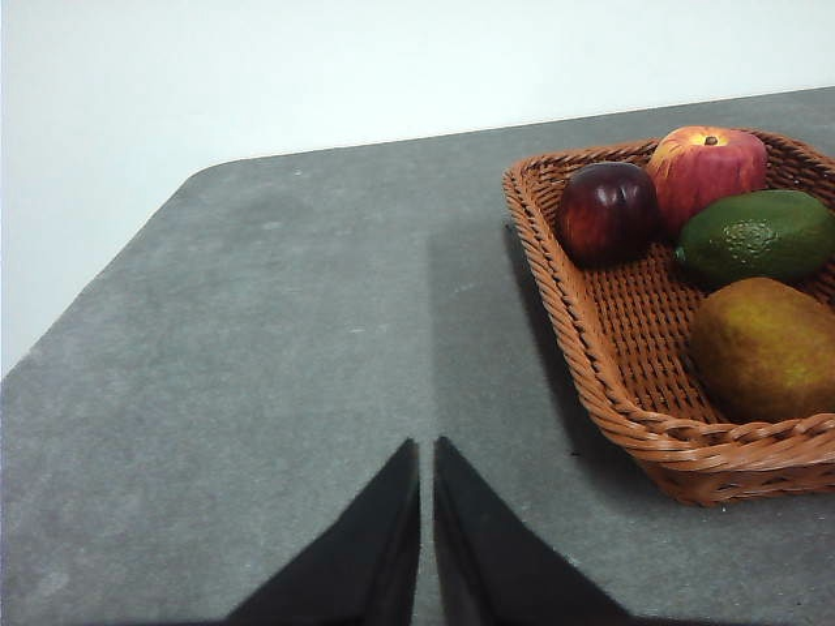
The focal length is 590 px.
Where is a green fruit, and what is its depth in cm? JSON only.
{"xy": [775, 234], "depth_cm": 31.2}
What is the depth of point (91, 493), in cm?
28.5
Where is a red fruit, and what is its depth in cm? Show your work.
Location: (607, 215)
Opposite edges: (556, 213), (658, 213)
Apparent span = 658 - 556 = 102 px
True span ≈ 6.1 cm
Depth = focal length × true span / apparent span = 590 × 6.1 / 102 = 35.3 cm
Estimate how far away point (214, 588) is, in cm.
23.5
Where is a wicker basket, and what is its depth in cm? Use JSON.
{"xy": [619, 318], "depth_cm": 33.7}
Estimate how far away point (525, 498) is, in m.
0.25
